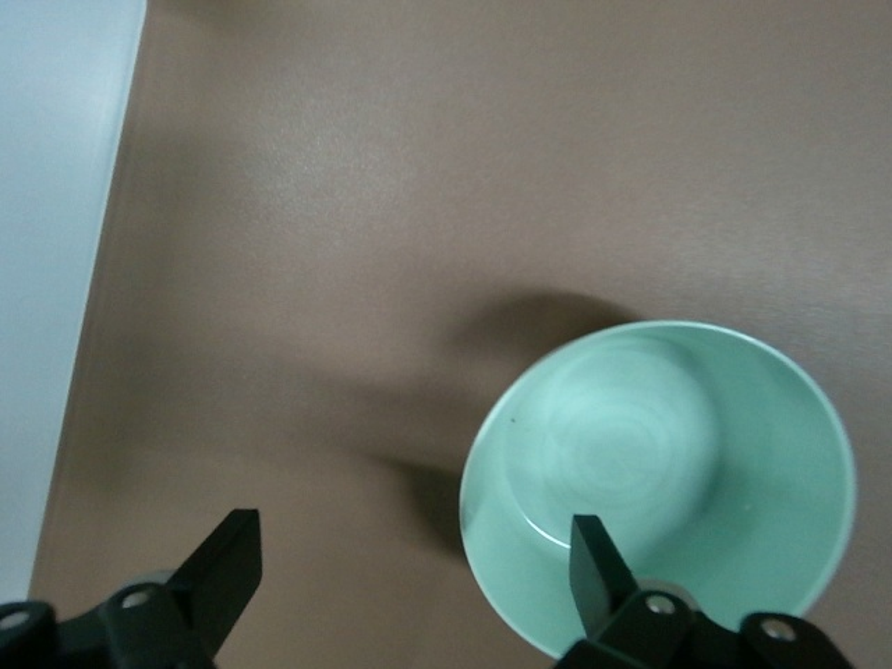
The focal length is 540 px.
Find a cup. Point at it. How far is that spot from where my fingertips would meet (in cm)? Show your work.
Where the fingertips would meet: pixel (416, 544), depth ≈ 16.4 cm
Cup: pixel (679, 431), depth ≈ 20.2 cm
Forward = object depth - fingertip depth = 20.2 - 16.4 = 3.8 cm
Right of the fingertips ≈ 9.6 cm
Down from the fingertips ≈ -2.8 cm
Total distance = √(forward² + right² + down²) = √(3.8² + 9.6² + (-2.8)²) = 10.7 cm
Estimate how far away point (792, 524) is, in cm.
18.1
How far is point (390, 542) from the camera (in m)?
0.217
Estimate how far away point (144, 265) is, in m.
0.200
